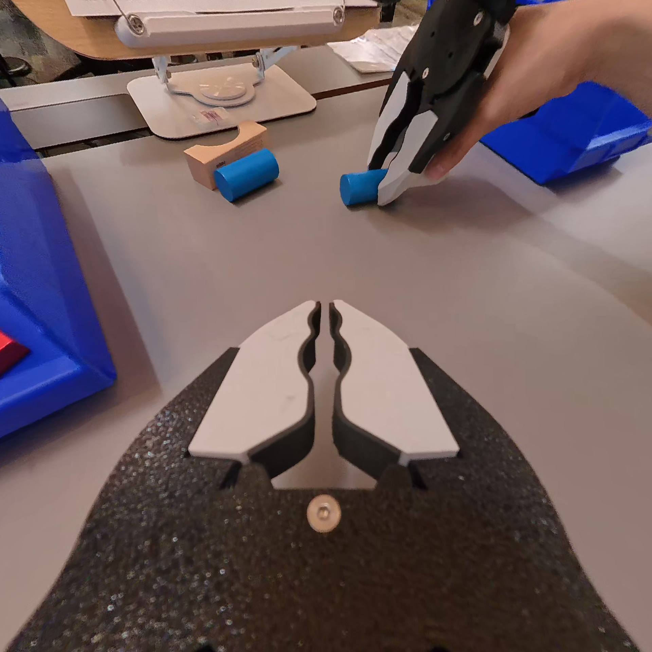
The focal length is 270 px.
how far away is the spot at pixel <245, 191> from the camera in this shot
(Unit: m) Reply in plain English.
Relative to the camera, the spot at pixel <245, 191> sits at a depth of 0.278 m.

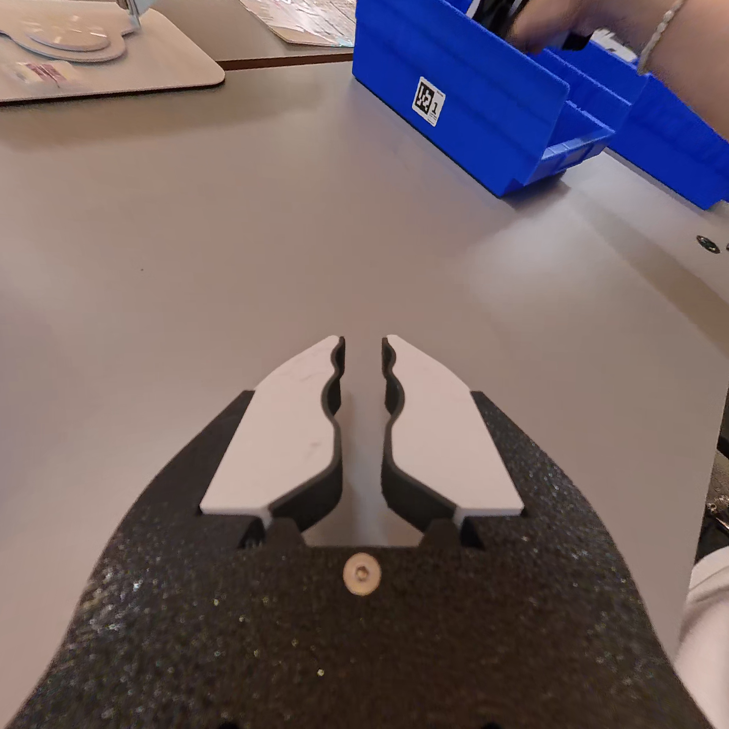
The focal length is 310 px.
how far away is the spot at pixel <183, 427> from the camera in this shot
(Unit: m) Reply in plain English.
Relative to the camera, the spot at pixel <183, 427> sits at a depth of 0.157 m.

